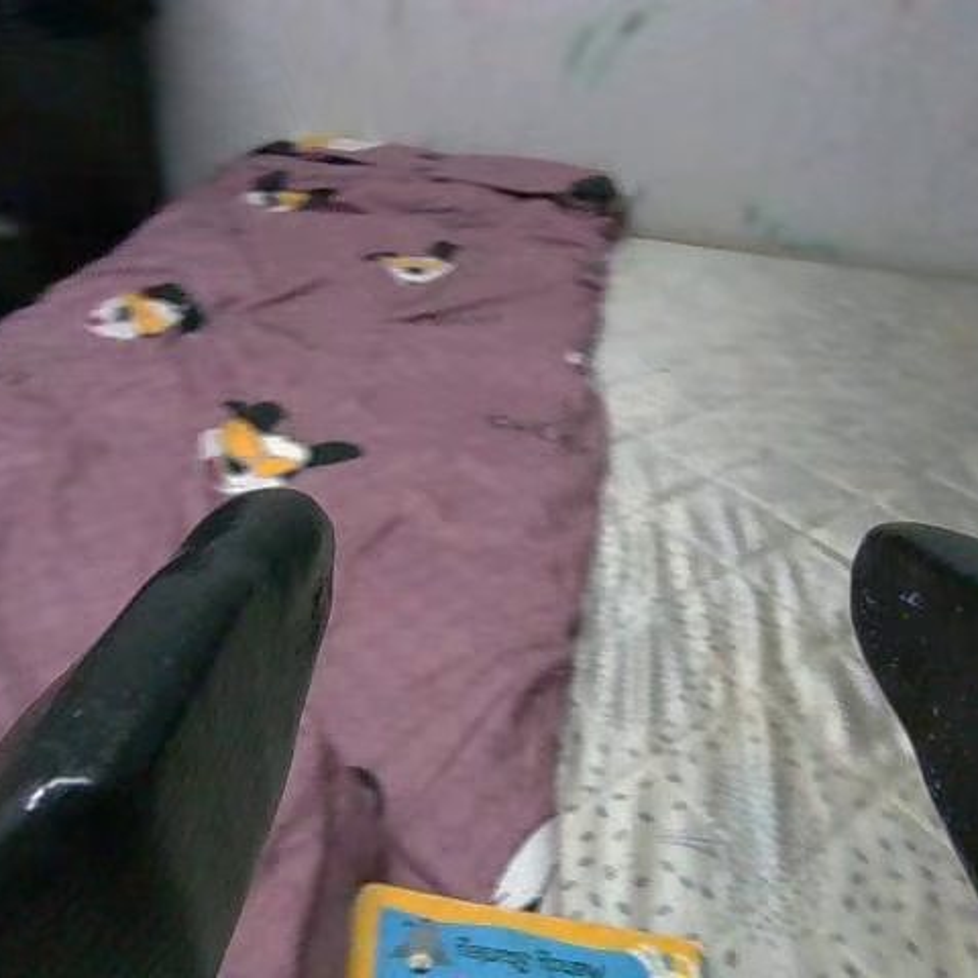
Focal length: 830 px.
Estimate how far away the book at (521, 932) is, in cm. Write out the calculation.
Actual size ~ 12.9 cm
Edge pixels: (353, 932), (642, 932)
Size in pixels = 642 - 353 = 289 px
Depth = focal length * actual size / size in pixels = 830 * 12.9 / 289 = 37.0 cm
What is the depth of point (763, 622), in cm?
57.8
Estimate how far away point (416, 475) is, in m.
0.649
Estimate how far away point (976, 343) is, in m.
1.078
